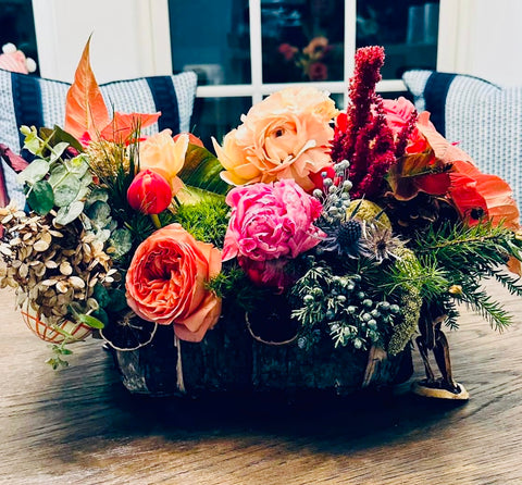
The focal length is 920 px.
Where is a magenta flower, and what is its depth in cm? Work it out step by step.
Location: (271, 224)
Edge pixels: (223, 249), (318, 200)
Apparent span = sqrt((318 - 223)^2 + (249 - 200)^2) = 107 px
Physical span: about 9.5 cm
Depth = focal length * physical span / apparent span = 920 * 9.5 / 107 = 81.7 cm
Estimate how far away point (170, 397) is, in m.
0.949
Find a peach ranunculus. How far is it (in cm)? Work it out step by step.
Location: (280, 139)
Edge pixels: (221, 174), (335, 108)
Apparent span = sqrt((335 - 221)^2 + (174 - 108)^2) = 132 px
Physical span: about 12.8 cm
Depth = focal length * physical span / apparent span = 920 * 12.8 / 132 = 89.2 cm
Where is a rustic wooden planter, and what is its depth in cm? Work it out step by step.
Location: (249, 364)
Edge pixels: (116, 362), (410, 369)
Apparent span = sqrt((410 - 116)^2 + (369 - 362)^2) = 294 px
Physical span: about 28.6 cm
Depth = focal length * physical span / apparent span = 920 * 28.6 / 294 = 89.5 cm
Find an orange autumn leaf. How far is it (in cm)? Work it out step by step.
Location: (85, 101)
Edge pixels: (84, 136), (89, 37)
Apparent span = sqrt((89 - 84)^2 + (136 - 37)^2) = 99 px
Physical span: about 10.2 cm
Depth = focal length * physical span / apparent span = 920 * 10.2 / 99 = 94.8 cm
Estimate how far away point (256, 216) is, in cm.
81.5
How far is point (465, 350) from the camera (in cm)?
105.8
